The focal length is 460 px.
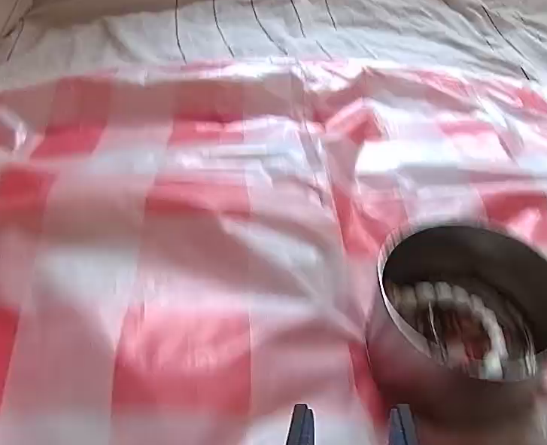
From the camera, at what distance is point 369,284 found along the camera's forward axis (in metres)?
0.25

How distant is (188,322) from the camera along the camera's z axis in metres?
0.20

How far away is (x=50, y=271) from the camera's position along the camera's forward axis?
215 millimetres

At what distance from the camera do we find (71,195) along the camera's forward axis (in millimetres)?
241

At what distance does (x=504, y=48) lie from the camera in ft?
2.03

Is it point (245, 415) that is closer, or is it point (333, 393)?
point (245, 415)

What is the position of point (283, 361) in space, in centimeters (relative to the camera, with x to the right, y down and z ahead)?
(0.4, 5.9, 19.4)

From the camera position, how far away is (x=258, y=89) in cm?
38.7

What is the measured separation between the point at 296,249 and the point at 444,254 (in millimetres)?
79

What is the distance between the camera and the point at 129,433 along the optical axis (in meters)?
0.15

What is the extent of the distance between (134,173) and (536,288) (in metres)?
0.24

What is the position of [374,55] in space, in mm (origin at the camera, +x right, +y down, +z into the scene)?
(115, -208, 536)

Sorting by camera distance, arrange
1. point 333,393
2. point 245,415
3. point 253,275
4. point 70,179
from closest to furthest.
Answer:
1. point 245,415
2. point 333,393
3. point 253,275
4. point 70,179

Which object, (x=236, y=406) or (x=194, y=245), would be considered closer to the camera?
(x=236, y=406)

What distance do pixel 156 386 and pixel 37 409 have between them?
0.177 feet

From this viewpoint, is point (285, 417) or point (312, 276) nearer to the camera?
point (285, 417)

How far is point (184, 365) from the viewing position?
181 millimetres

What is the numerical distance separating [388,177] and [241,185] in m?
0.11

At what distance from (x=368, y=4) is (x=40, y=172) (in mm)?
564

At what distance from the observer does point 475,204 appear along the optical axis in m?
0.30

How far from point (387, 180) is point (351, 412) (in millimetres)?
178

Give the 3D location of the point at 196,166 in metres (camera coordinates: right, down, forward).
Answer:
(-0.051, -0.037, 0.299)

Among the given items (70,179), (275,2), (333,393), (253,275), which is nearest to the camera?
(333,393)
